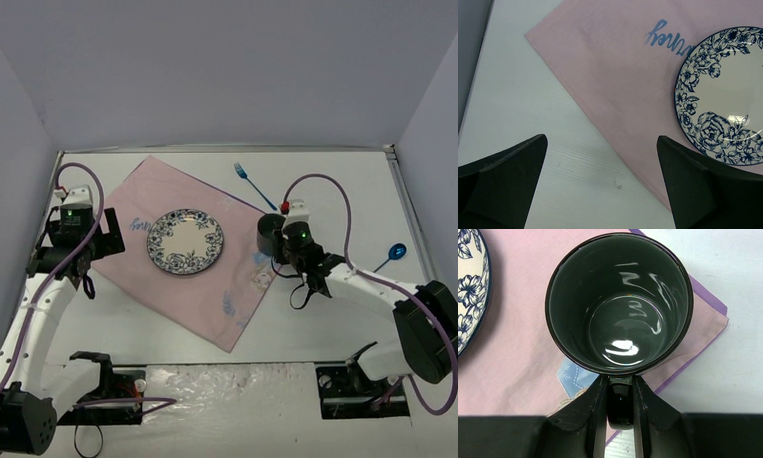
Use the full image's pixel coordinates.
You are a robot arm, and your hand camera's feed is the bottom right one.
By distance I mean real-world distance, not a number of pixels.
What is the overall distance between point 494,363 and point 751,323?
0.256 m

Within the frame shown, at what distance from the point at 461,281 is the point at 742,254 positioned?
29.5cm

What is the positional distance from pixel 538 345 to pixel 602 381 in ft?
0.400

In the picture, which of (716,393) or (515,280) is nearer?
(716,393)

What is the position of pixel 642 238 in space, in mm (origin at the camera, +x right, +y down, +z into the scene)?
(19, -63, 135)

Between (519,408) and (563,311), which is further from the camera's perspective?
(519,408)

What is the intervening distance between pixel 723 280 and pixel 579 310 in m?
0.146

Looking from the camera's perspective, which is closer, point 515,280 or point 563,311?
point 563,311

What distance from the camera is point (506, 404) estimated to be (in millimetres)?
224

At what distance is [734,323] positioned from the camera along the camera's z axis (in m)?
0.207

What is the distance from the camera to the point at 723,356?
20.4cm

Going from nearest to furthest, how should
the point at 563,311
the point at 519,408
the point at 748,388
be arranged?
the point at 563,311, the point at 748,388, the point at 519,408

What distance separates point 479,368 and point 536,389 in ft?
0.216

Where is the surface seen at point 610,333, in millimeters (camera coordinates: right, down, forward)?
(0, -8, 174)

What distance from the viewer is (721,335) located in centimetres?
20.8

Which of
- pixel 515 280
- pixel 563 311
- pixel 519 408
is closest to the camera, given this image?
pixel 563 311

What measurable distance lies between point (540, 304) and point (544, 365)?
0.063m

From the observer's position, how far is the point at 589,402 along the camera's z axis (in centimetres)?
9.4

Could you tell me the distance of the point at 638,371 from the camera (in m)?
0.130

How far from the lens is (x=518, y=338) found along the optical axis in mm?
231

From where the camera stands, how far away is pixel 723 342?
8.12 inches

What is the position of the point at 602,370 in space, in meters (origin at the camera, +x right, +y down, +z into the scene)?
(-0.005, 0.016, 0.135)

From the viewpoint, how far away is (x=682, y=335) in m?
0.128
